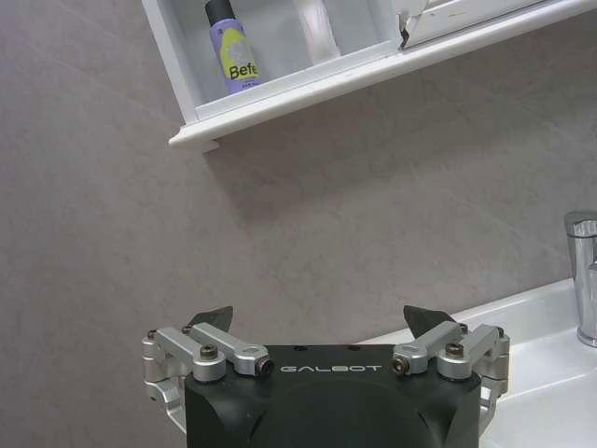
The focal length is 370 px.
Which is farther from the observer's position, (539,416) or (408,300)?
(408,300)

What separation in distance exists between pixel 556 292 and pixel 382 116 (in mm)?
281

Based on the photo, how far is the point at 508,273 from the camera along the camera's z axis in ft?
1.398

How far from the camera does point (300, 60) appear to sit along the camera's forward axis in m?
0.382

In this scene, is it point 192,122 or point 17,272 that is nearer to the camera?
point 192,122

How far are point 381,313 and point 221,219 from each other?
0.708 feet

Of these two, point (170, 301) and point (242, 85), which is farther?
point (170, 301)

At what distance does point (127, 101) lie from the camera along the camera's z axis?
0.395m

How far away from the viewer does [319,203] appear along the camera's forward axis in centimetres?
41.4

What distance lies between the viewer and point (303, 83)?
326 mm

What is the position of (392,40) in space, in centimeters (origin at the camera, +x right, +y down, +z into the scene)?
(8.0, -16.5, 31.8)

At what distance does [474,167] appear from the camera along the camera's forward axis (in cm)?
40.8

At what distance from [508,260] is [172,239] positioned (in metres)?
0.391

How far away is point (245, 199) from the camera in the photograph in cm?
41.3

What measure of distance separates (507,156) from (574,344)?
0.216m

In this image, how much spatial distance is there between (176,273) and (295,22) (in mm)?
304

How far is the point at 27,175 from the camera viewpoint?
407 mm

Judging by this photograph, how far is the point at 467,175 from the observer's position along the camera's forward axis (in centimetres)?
41.0

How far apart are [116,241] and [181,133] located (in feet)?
0.578

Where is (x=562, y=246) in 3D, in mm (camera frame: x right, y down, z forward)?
(305, 21, 421)

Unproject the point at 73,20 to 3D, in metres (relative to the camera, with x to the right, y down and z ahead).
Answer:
(-0.239, -0.220, 0.381)
